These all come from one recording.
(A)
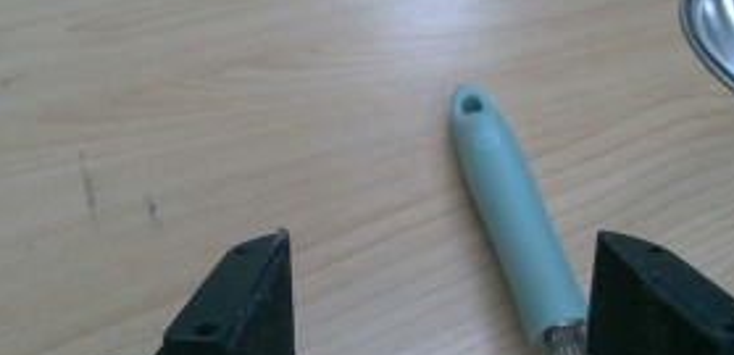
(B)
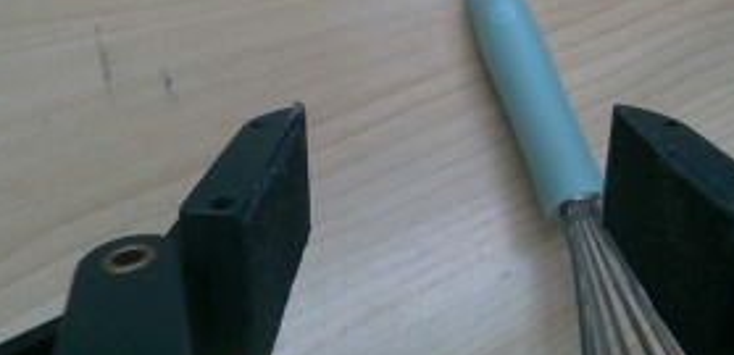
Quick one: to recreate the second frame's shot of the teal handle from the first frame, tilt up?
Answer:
no
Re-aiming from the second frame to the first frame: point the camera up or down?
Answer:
up
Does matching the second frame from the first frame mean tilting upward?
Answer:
no
